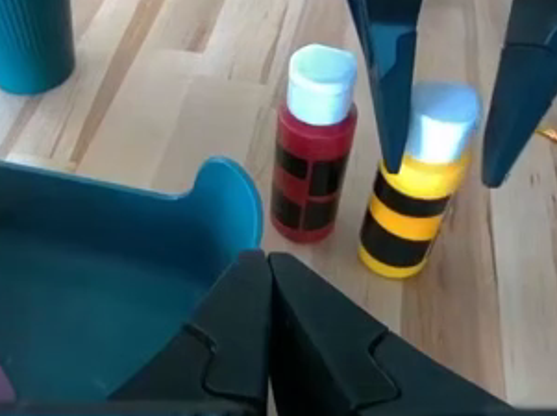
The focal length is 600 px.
Width-wise, the small red bottle seen at (317, 113) comes in at 3.1 centimeters.
The distance from the small red bottle seen at (317, 113) to the small yellow bottle seen at (413, 193) is 5.0 centimeters.
